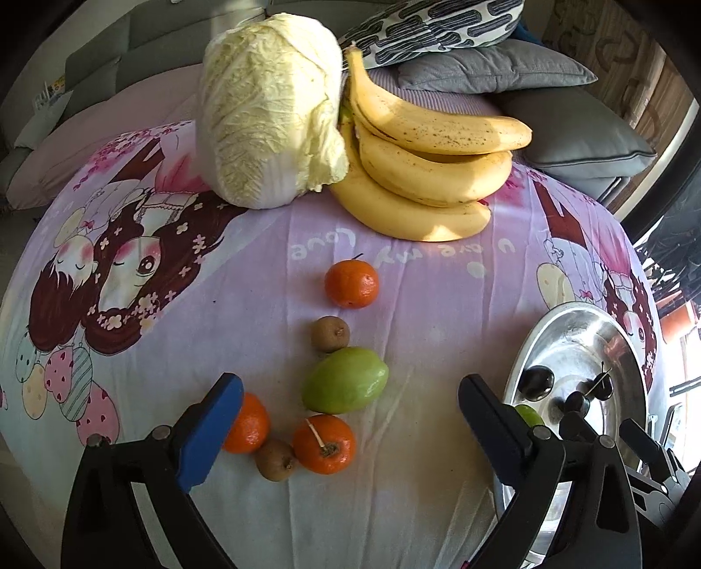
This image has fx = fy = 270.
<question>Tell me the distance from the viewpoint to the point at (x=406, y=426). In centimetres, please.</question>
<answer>Close to 16 centimetres.</answer>
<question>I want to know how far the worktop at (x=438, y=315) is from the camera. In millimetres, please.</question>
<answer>The worktop at (x=438, y=315) sits about 197 millimetres away.</answer>
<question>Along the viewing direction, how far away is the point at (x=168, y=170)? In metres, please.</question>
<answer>0.25 metres.</answer>
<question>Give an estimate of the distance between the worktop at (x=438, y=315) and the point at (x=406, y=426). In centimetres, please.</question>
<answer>About 9 centimetres, straight-line.</answer>
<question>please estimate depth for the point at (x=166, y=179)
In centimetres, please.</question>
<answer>The camera is 24 centimetres from the point at (x=166, y=179).</answer>
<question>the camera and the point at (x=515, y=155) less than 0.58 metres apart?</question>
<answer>yes</answer>
